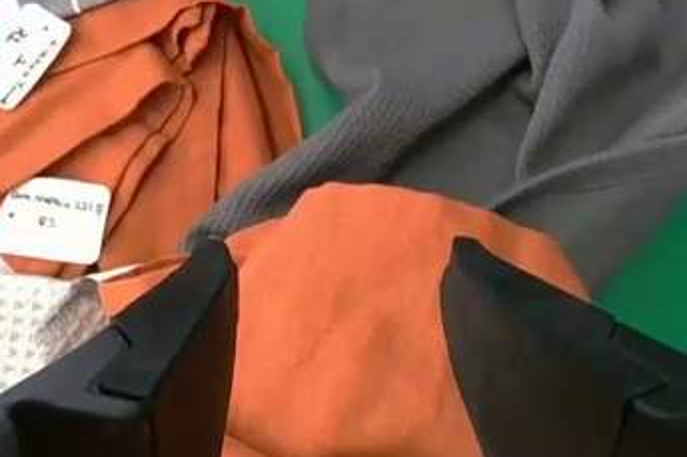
Can the hand, opened 10 cm, get around the white tag at <52, 216>? -> Yes
Next, the distance between the orange cloth at <154, 116> and the white tag at <52, 216>. I need it in cm. Just the number. -> 6.3
Can you tell how far the white tag at <52, 216> is from the camera? I need it in cm. Just the number. -> 28.5
